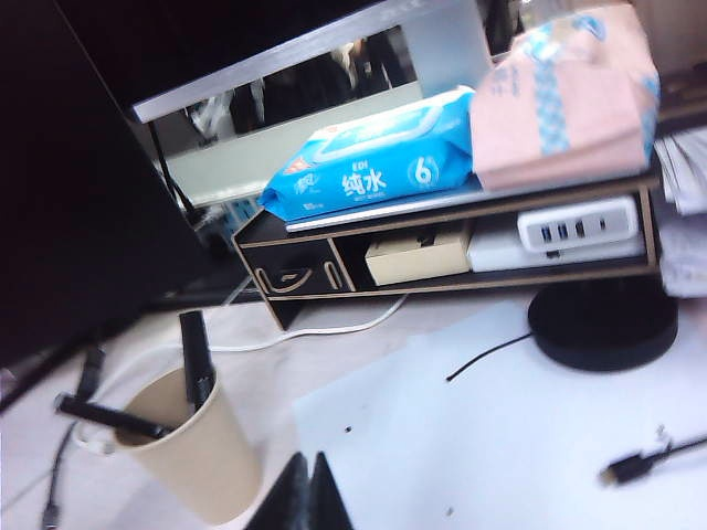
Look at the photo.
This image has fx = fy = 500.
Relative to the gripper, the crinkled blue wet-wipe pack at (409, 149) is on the right.
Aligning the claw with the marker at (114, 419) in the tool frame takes 0.151 m left and 0.171 m down.
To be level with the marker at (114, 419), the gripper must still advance 0.157 m.
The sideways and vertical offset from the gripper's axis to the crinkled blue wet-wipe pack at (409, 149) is 0.040 m right and 0.046 m down.
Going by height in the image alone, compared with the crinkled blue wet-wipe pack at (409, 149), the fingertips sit lower.
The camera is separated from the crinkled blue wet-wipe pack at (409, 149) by 0.388 m.
